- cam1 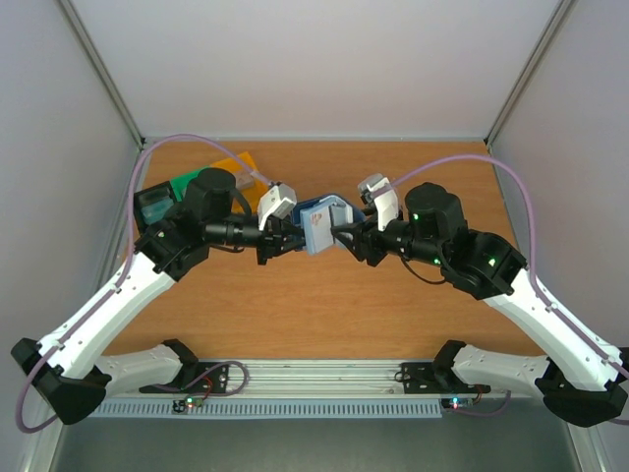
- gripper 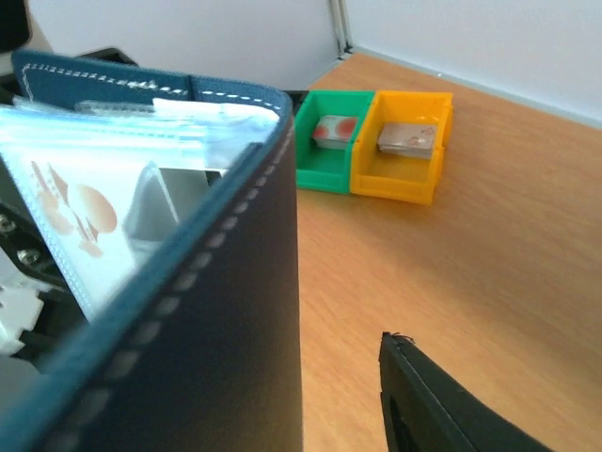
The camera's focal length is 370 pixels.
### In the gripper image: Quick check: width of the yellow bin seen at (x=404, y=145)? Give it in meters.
0.12

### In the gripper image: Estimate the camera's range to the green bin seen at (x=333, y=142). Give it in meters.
0.65

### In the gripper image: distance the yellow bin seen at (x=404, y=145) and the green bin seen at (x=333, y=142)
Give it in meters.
0.12

